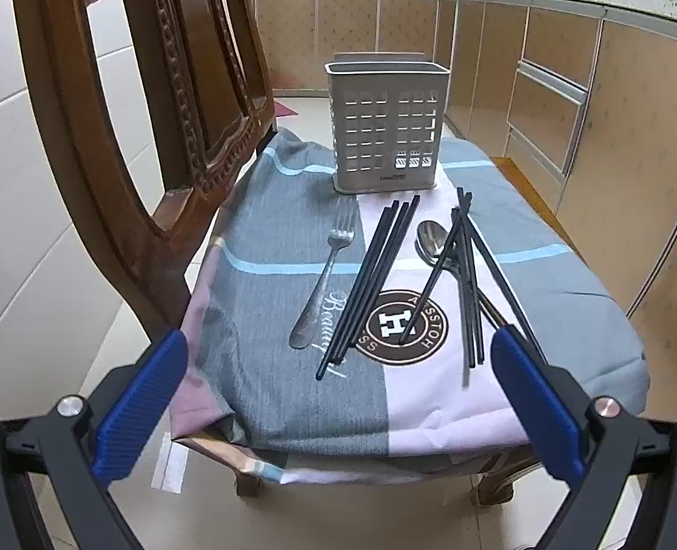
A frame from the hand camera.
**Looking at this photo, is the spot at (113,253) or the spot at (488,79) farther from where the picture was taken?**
Given the spot at (113,253) and the spot at (488,79), the farther one from the lens is the spot at (488,79).

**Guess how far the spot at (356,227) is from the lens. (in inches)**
From the lens, the spot at (356,227) is about 16.1 in away.

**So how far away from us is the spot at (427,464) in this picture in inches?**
From the lens, the spot at (427,464) is about 9.4 in away.

